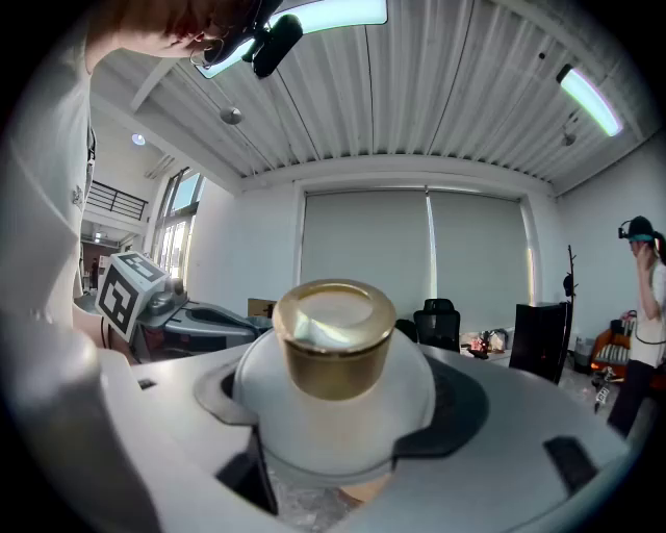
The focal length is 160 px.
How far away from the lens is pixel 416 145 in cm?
160.8

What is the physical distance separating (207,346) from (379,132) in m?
2.266

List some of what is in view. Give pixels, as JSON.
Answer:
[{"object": "gold cap", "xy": [334, 338]}, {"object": "container", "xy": [334, 416]}]

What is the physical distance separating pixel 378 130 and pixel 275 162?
1525 millimetres

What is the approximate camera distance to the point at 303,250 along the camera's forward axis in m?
2.258

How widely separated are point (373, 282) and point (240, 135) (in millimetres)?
2548

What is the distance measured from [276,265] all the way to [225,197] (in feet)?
6.218

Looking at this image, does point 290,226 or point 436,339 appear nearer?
point 436,339

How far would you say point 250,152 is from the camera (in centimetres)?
177.9

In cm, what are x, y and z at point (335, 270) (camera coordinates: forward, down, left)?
(212.7, 5.8, -1.5)

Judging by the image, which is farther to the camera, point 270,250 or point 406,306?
point 270,250

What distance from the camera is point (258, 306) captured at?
80.28 inches

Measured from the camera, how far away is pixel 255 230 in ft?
7.416

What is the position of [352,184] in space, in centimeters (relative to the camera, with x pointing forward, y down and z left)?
(213.0, -117.8, -25.7)

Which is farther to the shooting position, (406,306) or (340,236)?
(340,236)

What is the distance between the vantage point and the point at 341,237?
2162 mm

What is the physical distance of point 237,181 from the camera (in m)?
2.254

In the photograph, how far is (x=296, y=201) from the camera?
85.38 inches
